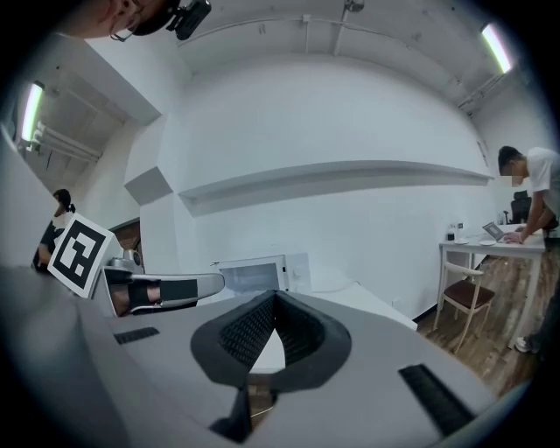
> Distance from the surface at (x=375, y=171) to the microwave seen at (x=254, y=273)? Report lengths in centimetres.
115.8 centimetres
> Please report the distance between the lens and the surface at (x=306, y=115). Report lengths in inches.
28.9 inches
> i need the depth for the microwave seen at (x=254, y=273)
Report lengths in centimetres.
74.4 centimetres
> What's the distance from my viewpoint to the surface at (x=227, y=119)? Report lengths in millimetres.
754 millimetres
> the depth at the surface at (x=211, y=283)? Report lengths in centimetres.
14.6 centimetres
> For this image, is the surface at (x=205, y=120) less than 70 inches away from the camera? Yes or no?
yes
